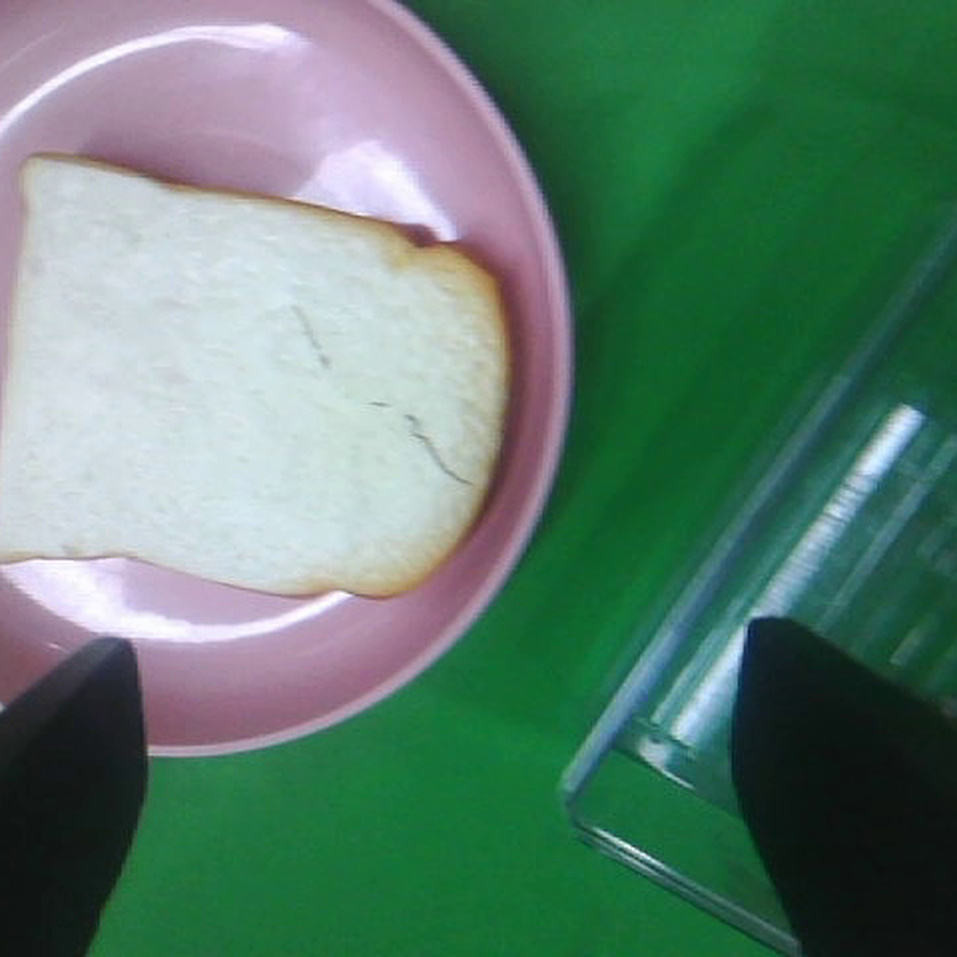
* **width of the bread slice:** 5 inches
